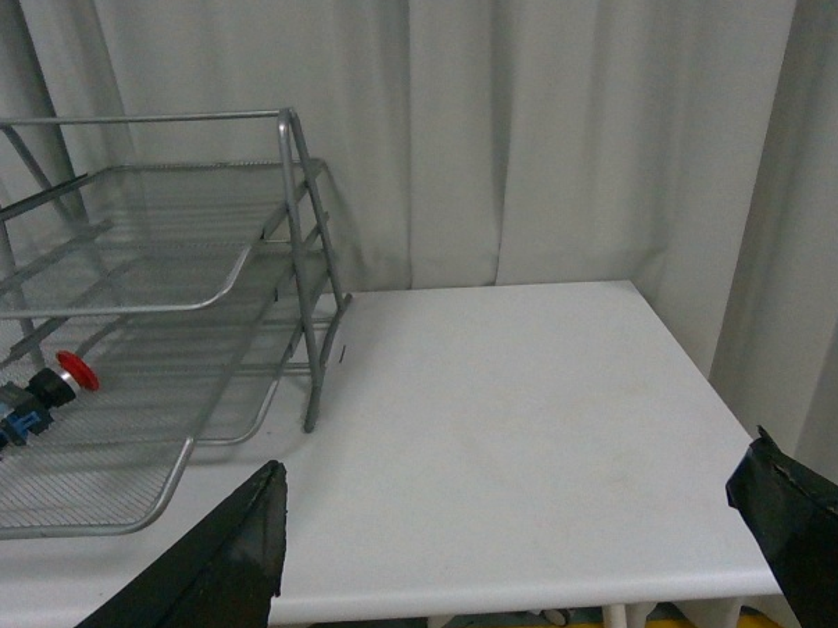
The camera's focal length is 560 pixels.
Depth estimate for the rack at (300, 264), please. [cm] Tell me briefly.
50.3 cm from the camera.

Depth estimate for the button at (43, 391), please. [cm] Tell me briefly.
39.0 cm from the camera.

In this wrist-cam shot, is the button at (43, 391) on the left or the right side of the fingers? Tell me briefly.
My answer: left.

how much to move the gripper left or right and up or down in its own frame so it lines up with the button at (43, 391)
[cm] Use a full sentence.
It's 29.4 cm left and 15.8 cm down in the gripper's frame.

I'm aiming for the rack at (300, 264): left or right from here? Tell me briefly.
I'd say left.

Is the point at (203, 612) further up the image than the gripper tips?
No.

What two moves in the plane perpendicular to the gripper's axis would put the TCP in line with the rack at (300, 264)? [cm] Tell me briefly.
You'd move 14.0 cm left and 12.4 cm down.

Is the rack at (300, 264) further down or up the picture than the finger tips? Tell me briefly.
In the picture, the rack at (300, 264) appears further up.

